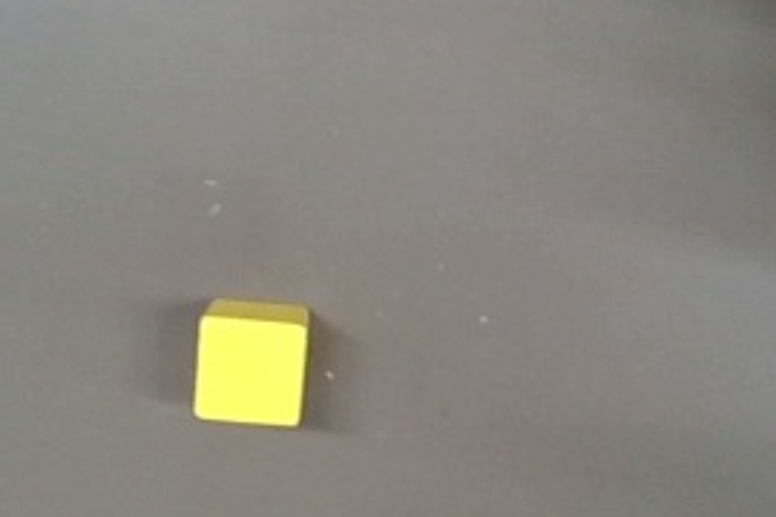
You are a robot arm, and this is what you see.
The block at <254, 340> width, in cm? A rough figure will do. 5 cm
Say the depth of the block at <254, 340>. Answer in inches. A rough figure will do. That's 20 in.
